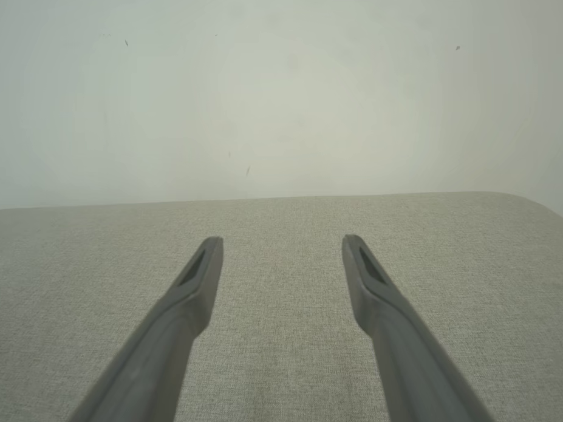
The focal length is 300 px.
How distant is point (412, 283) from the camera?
0.842 feet

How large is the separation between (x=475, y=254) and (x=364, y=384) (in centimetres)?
19.5

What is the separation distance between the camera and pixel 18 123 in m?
0.64

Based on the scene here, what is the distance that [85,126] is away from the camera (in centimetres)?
62.5

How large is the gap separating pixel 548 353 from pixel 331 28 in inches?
20.96

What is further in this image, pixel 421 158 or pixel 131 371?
pixel 421 158

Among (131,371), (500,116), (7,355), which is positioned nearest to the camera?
(131,371)

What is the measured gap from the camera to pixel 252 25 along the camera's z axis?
526 mm

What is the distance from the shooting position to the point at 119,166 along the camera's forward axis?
2.136ft

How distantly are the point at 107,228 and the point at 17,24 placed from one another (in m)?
0.47

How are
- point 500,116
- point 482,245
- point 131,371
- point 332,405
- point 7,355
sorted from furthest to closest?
point 500,116
point 482,245
point 7,355
point 332,405
point 131,371

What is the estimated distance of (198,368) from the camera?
0.20 metres

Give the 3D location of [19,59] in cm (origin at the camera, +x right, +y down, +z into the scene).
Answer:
(-50.2, -29.1, 58.5)

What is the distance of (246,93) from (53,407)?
527mm

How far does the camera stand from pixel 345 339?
0.21 meters

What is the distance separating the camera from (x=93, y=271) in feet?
1.02

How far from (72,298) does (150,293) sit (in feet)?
0.25

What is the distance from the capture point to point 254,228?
37.1 cm

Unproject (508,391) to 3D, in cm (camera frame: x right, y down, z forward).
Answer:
(14.4, 11.4, 16.6)

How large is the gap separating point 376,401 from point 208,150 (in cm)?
55.0

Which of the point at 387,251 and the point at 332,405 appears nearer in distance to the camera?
the point at 332,405

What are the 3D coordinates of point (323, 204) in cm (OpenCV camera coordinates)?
(6.2, -0.9, 42.7)
